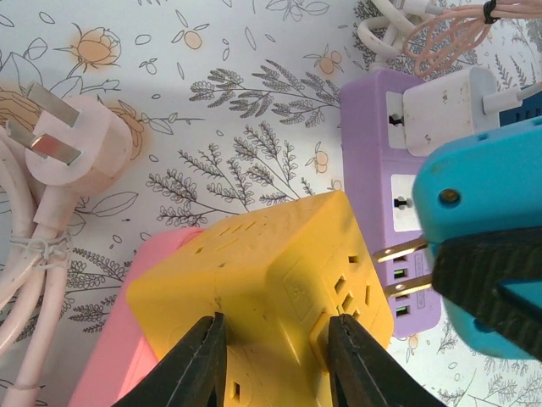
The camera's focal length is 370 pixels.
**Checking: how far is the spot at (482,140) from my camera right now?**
9.8 cm

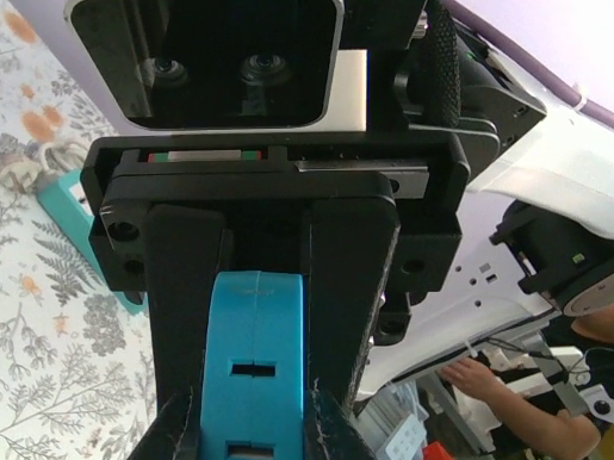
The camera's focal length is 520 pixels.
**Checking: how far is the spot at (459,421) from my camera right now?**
141.4 cm

